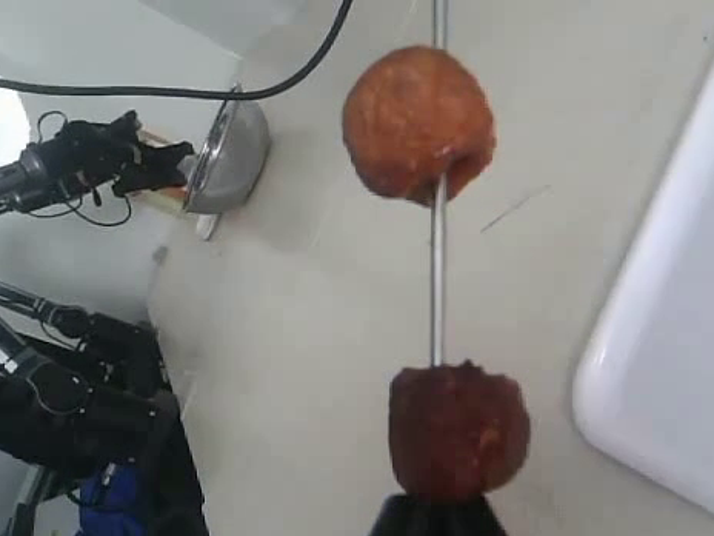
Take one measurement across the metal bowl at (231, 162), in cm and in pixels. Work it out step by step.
True span ≈ 19.8 cm
Edge pixels: (205, 213), (257, 105)
Apparent span = √((257 - 205)² + (213 - 105)²) = 120 px
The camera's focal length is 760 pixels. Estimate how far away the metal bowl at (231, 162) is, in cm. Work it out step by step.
Distance from the camera = focal length × true span / apparent span = 760 × 19.8 / 120 = 125.4 cm
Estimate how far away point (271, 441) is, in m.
0.686
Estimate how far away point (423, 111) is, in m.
0.107
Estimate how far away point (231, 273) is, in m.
1.156
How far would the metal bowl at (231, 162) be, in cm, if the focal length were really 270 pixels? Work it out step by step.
Distance from the camera = focal length × true span / apparent span = 270 × 19.8 / 120 = 44.5 cm
